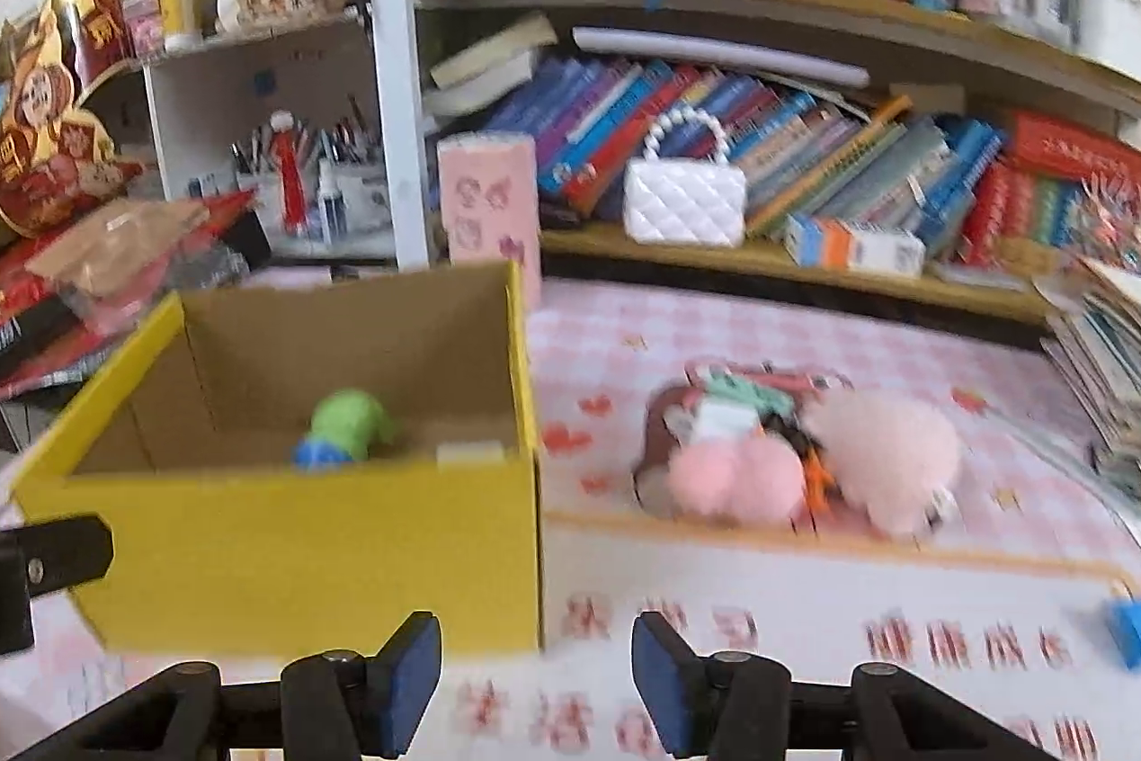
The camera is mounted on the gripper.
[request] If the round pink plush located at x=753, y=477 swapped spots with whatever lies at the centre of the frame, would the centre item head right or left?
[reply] right
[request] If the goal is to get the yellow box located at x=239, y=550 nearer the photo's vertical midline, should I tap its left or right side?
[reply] left
